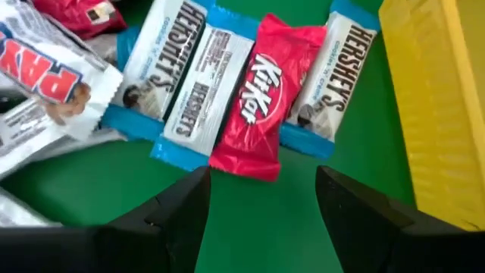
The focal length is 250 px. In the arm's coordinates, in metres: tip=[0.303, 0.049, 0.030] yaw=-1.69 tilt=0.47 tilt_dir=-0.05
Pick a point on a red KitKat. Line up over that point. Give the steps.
Red KitKat: at (258, 102)
Spot straight below the gripper: (263, 175)
Error right in the image: about -0.003 m
Error up in the image: about 0.039 m
Image right, in the arm's axes = (cos(yaw), sin(yaw)) = (cos(-1.69), sin(-1.69)) = (-0.119, -0.993)
Image up, in the arm's axes = (-sin(yaw), cos(yaw)) = (0.993, -0.119)
Move = error right * image right + error up * image up = -0.003 * (-0.119, -0.993) + 0.039 * (0.993, -0.119) = (0.039, -0.002) m
Goal = tip + move = (0.303, 0.049) + (0.039, -0.002) = (0.342, 0.047) m
Length of the move = sqrt(0.039^2 + (-0.002)^2) = 0.039 m
Already lined up (within 0.02 m)? 0.039 >= 0.02, so no
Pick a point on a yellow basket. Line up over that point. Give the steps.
Yellow basket: at (428, 99)
Spot straight below the gripper: (263, 175)
Error right in the image: about 0.075 m
Error up in the image: about 0.036 m
Image right, in the arm's axes = (cos(yaw), sin(yaw)) = (cos(-1.69), sin(-1.69)) = (-0.119, -0.993)
Image up, in the arm's axes = (-sin(yaw), cos(yaw)) = (0.993, -0.119)
Move = error right * image right + error up * image up = 0.075 * (-0.119, -0.993) + 0.036 * (0.993, -0.119) = (0.027, -0.079) m
Goal = tip + move = (0.303, 0.049) + (0.027, -0.079) = (0.330, -0.030) m
Length of the move = sqrt(0.027^2 + (-0.079)^2) = 0.083 m
Already lined up (within 0.02 m)? 0.083 >= 0.02, so no
